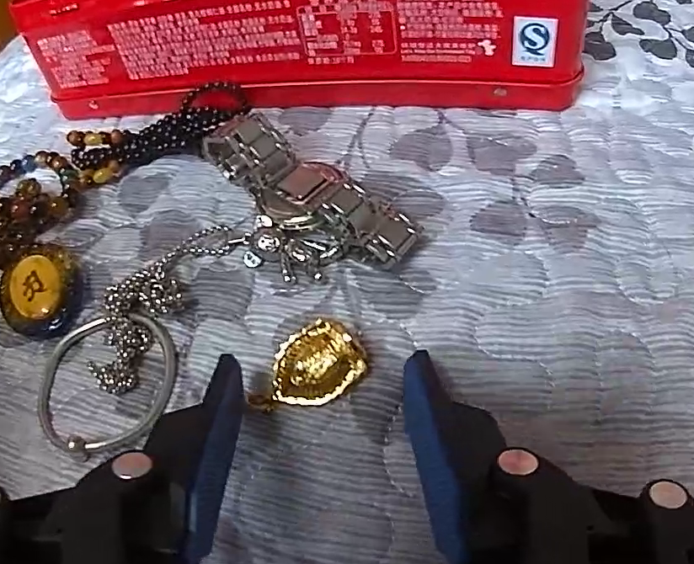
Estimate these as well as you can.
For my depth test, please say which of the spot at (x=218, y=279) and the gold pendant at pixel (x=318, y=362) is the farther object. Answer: the spot at (x=218, y=279)
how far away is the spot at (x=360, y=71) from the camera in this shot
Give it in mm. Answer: about 181 millimetres
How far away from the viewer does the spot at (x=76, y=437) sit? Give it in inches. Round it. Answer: about 5 inches
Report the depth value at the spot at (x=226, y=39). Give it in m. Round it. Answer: about 0.18 metres
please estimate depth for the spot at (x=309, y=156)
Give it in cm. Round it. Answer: about 18 centimetres
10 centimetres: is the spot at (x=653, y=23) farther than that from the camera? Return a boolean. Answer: true
